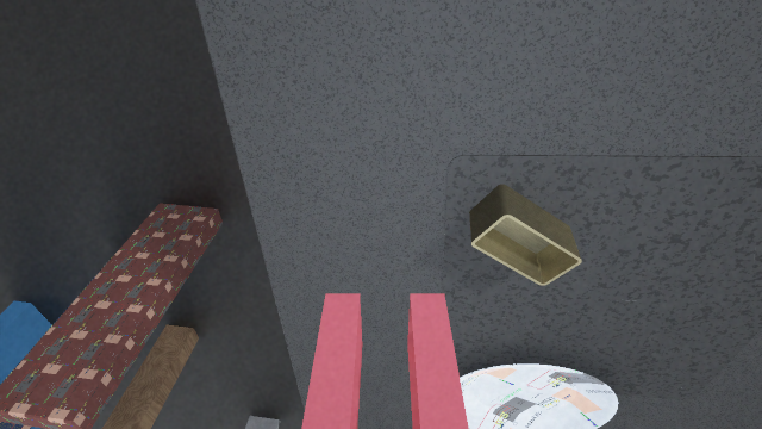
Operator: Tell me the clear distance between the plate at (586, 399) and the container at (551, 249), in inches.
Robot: 6
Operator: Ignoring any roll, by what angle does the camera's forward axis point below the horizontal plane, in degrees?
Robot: 49
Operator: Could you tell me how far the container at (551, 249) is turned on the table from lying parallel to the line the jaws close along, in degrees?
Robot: 32
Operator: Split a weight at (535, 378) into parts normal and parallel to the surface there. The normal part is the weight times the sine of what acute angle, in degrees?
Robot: 90
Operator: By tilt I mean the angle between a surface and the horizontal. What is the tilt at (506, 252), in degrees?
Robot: 90
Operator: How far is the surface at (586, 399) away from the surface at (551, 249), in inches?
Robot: 10
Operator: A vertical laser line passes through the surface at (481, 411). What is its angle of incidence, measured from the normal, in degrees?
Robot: 25
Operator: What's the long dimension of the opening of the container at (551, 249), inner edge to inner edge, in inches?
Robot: 3
